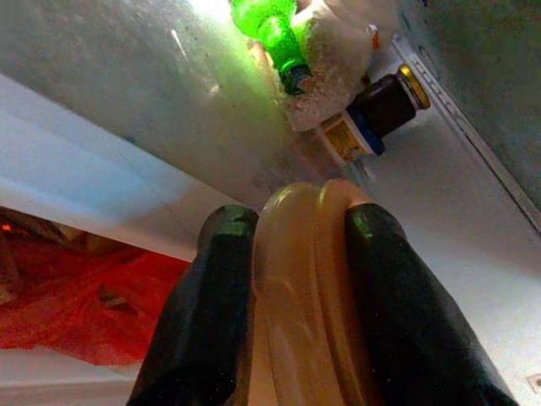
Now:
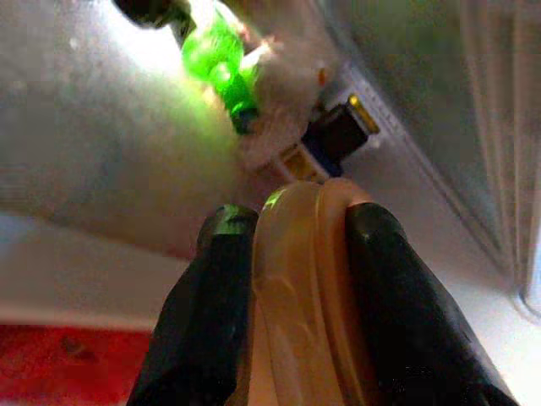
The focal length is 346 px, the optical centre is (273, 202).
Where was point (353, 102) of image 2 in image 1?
[405, 73]
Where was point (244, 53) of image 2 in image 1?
[297, 9]
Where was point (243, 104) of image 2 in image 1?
[295, 61]
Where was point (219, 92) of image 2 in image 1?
[269, 48]
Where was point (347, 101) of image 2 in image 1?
[398, 72]
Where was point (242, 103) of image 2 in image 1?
[293, 60]
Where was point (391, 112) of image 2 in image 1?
[443, 88]
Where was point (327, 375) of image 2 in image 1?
on the gripper
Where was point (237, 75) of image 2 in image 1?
[289, 30]
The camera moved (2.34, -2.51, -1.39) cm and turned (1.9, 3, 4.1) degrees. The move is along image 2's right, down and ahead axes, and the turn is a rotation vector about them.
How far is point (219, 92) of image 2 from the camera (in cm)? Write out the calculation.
Same point in image 1: (269, 48)
Lens distortion: small
Without the rotation = (269, 48) rotated by (-1.9, -3, -4.1) degrees = (241, 62)
Shift in y = 62 - 92 = -30 px
Pixels from centre = 62 - 202 = -140 px
Depth = (focal length * move down - pixels from centre * move ahead) / shift = (346 * (-2.51) - (-140) * (-1.39)) / (-30) = (-868.46 - 194.6) / (-30) = -1063.06 / (-30) = 35.4 cm
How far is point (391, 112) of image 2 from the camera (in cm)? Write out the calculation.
Same point in image 1: (443, 88)
Lens distortion: small
Without the rotation = (443, 88) rotated by (-1.9, -3, -4.1) degrees = (412, 92)
Shift in x = 412 - 391 = 21 px
Pixels from centre = 412 - 273 = 139 px
Depth = (focal length * move right - pixels from centre * move ahead) / shift = (346 * 2.34 - 139 * (-1.39)) / 21 = (809.64 - (-193.21)) / 21 = 1002.85 / 21 = 47.8 cm
